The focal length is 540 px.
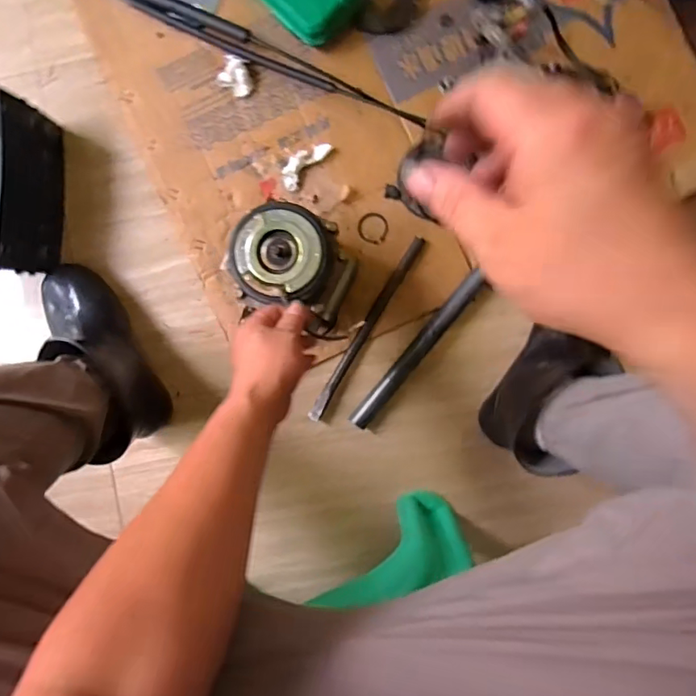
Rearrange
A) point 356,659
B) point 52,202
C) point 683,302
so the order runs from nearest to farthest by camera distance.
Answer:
point 683,302
point 356,659
point 52,202

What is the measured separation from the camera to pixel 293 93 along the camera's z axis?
27.27 inches

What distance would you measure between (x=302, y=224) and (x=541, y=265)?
13.99 inches

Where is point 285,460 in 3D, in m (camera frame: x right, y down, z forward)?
(-0.086, 0.149, 0.713)

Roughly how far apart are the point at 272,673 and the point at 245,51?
68.2cm

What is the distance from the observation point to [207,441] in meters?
0.378

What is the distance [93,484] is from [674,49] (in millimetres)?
934

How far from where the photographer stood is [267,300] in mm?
532

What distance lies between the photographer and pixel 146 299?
0.711m

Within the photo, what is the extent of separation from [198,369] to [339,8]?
48.6 centimetres

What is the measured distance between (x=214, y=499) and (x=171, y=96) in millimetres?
570

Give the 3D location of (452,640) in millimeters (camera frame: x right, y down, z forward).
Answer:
(66, 191, 360)

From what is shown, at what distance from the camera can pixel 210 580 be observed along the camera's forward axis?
316 millimetres

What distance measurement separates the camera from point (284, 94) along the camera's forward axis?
691mm

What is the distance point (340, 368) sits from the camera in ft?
2.328

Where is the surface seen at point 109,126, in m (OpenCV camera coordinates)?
(-0.324, -0.300, 0.693)

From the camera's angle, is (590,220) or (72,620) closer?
(590,220)

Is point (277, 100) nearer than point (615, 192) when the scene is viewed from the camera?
No

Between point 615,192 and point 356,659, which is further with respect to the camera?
point 356,659

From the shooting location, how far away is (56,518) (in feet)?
1.147

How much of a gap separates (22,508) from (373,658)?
9.83 inches

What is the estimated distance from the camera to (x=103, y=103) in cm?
69.1

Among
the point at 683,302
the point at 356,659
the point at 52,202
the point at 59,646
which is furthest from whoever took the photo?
the point at 52,202
